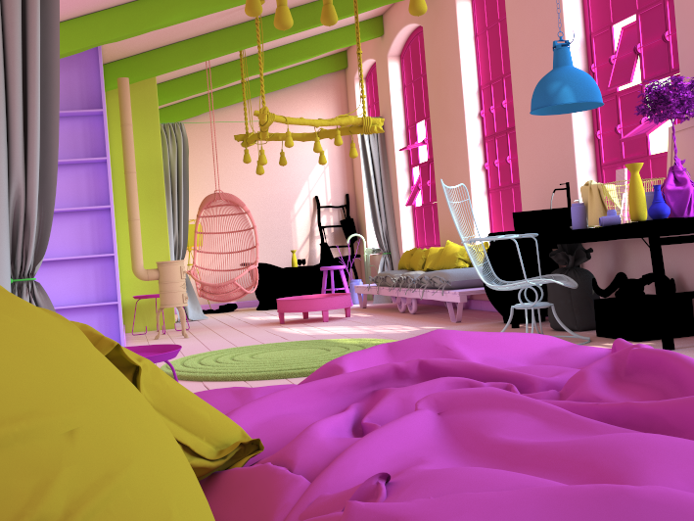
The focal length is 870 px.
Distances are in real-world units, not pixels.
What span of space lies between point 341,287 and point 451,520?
39.7ft

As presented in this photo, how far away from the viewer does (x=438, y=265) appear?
978 cm

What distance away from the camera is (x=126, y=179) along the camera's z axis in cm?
911

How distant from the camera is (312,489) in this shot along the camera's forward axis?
146cm

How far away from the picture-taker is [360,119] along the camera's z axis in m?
9.79

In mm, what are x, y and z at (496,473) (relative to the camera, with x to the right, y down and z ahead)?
(220, 314, 1300)

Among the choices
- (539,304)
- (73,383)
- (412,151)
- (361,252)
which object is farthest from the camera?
(361,252)

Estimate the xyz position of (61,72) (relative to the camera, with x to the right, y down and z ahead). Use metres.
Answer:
(-2.83, -1.86, 8.45)

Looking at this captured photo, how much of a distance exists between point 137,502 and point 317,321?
29.7ft

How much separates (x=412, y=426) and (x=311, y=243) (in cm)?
1270

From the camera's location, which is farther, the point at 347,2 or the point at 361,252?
the point at 361,252

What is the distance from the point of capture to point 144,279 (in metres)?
9.14

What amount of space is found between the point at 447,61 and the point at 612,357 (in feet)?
28.2

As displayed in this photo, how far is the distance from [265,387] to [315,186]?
12.2 m

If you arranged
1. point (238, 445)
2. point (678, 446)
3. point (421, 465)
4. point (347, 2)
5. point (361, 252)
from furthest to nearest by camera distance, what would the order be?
1. point (361, 252)
2. point (347, 2)
3. point (238, 445)
4. point (421, 465)
5. point (678, 446)

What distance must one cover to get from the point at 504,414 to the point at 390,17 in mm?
11014

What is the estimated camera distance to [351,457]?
1.55 metres

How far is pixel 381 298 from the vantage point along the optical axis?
12.6 m

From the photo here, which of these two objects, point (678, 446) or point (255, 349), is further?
point (255, 349)

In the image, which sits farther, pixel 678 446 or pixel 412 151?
pixel 412 151

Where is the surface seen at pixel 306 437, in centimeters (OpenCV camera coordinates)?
(-8, 34, 167)

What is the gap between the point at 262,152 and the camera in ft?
31.1

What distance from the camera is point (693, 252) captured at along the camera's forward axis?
6.25 metres
